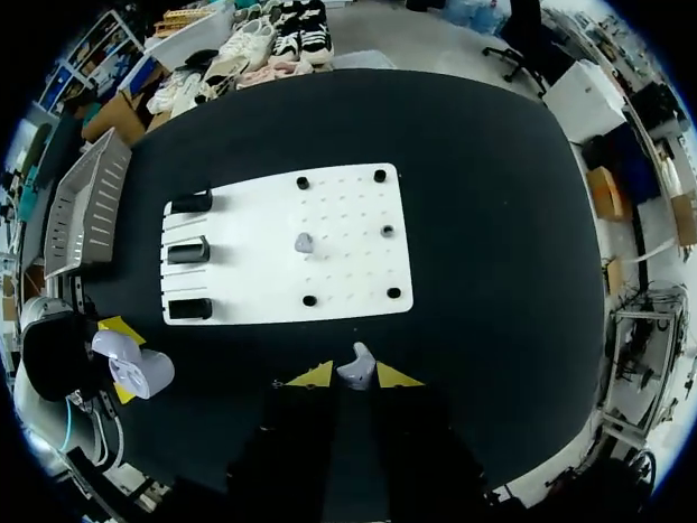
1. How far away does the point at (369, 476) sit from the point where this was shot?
8.2 in
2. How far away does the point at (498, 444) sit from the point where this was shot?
8.1 in
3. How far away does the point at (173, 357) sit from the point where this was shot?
9.0 in
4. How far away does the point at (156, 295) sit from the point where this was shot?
9.4 in
